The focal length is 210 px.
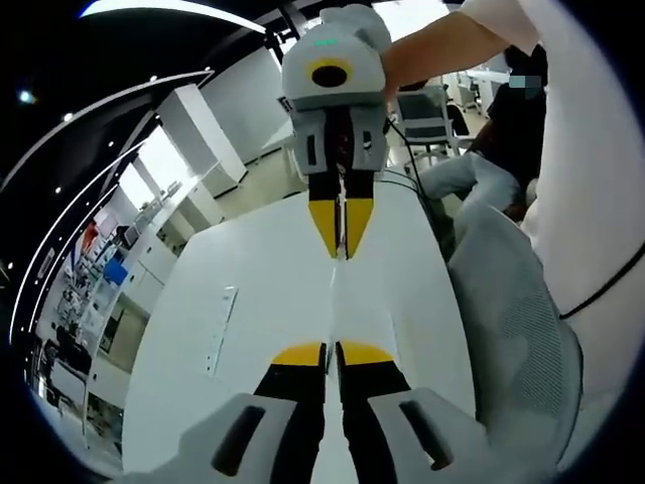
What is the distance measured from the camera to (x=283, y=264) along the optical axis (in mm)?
610

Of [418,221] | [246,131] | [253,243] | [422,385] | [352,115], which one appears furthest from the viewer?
[246,131]

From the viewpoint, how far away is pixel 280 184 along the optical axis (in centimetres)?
315.7

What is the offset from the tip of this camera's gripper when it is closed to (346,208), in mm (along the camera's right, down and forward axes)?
(16, -76, 37)

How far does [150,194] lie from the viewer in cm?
424.5

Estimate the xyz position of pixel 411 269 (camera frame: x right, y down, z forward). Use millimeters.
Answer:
(183, 61, 439)

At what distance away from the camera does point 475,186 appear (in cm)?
75.1

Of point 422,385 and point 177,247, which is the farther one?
point 177,247

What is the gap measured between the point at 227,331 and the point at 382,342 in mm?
413

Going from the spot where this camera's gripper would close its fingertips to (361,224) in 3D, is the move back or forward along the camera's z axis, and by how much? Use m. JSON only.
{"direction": "forward", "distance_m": 0.036}

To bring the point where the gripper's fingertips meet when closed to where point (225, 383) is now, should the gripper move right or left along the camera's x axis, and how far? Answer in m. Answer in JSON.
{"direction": "left", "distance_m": 0.246}

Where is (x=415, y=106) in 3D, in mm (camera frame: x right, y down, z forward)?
(739, -1141, 1423)

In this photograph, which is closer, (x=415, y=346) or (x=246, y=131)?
(x=415, y=346)

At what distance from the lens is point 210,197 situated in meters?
2.99

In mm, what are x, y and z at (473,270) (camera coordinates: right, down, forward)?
(269, 54, 327)

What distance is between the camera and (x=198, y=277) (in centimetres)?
75.4

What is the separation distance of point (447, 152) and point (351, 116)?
224.7cm

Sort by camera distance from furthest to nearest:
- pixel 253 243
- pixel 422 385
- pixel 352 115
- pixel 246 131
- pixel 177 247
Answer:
pixel 246 131 → pixel 177 247 → pixel 253 243 → pixel 422 385 → pixel 352 115

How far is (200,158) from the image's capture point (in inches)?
142.99

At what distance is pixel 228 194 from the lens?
400.6 cm

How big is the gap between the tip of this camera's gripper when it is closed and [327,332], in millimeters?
319

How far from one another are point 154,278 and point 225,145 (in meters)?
3.31

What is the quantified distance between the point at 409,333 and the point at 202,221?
129.85 inches

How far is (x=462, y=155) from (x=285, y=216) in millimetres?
917

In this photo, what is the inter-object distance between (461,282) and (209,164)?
4666 millimetres

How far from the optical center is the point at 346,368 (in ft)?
0.26

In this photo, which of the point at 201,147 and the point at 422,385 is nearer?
the point at 422,385
